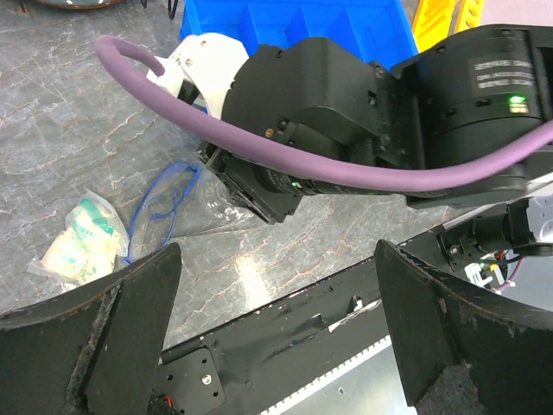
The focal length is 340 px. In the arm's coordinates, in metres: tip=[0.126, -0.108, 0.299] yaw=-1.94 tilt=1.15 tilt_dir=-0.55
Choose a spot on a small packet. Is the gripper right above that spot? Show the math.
Small packet: pixel (79, 257)
Where the gripper would land: (189, 276)
Error right in the image ~ -0.116 m
Error up in the image ~ 0.016 m
Image right, in the arm's axes = (cos(yaw), sin(yaw)) = (cos(-1.94), sin(-1.94)) = (-0.361, -0.933)
Image up, in the arm's axes = (-sin(yaw), cos(yaw)) = (0.933, -0.361)
Move = error right * image right + error up * image up = -0.116 * (-0.361, -0.933) + 0.016 * (0.933, -0.361) = (0.057, 0.102) m
New position = tip + move = (0.126, -0.108) + (0.057, 0.102) = (0.183, -0.006) m
Distance to move = sqrt(0.057**2 + 0.102**2) = 0.117 m
Lined up (within 0.02 m)? 0.117 >= 0.02, so no
